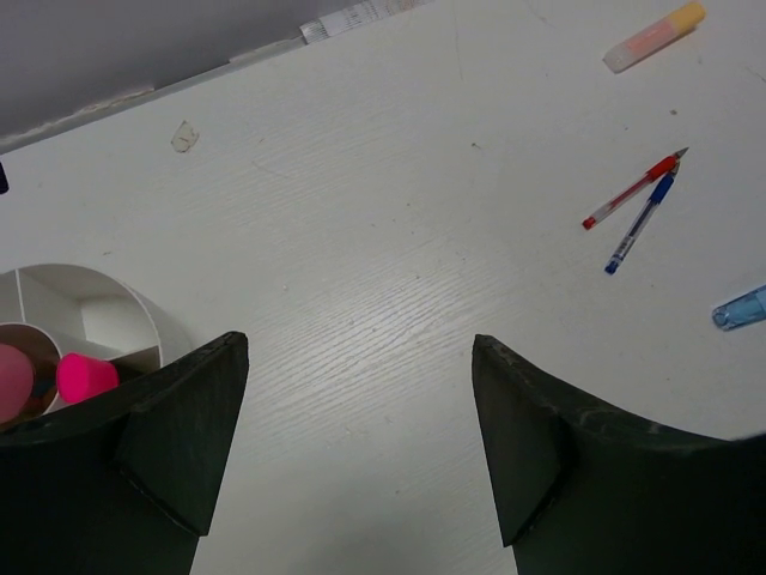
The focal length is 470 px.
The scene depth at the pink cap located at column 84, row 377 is 23.9 cm.
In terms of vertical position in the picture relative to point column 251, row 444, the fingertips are further up.
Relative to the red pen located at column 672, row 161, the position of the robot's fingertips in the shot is lower.
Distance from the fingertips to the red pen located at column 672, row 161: 42.9 cm.
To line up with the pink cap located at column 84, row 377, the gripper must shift left.
